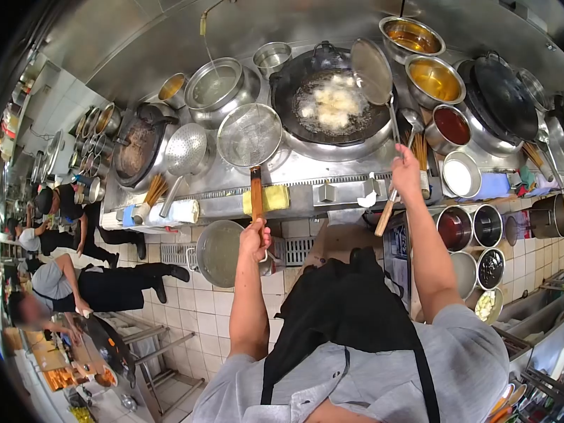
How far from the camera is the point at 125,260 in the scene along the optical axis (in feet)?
5.802

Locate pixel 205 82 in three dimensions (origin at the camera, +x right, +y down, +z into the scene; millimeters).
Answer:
(-378, -605, 854)

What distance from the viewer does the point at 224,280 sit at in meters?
0.966

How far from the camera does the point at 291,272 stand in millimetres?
1487

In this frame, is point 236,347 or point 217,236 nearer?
point 236,347

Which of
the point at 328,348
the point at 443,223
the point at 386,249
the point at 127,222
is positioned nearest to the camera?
the point at 328,348

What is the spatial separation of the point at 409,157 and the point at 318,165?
0.434 meters

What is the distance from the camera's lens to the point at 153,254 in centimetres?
177.5

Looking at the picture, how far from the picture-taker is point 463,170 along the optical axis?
0.555 m

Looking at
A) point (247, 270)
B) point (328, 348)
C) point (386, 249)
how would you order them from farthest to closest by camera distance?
point (386, 249)
point (247, 270)
point (328, 348)

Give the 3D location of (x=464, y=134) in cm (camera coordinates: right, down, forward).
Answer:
(64.5, -27.9, 53.2)

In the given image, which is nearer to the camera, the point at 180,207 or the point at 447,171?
the point at 447,171

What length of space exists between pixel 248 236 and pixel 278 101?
1.617ft

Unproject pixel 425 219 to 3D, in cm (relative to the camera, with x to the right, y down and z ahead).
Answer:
(30.1, 1.8, 38.4)

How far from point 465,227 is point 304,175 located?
2.123ft

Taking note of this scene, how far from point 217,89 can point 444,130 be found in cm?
93.5

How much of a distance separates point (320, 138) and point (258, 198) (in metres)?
0.305

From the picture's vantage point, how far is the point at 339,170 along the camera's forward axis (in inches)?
31.71

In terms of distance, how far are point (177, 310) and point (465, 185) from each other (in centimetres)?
213.2

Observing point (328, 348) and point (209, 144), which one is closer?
point (328, 348)

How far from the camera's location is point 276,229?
1.517m

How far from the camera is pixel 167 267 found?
164.5 cm

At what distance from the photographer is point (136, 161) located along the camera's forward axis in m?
1.094
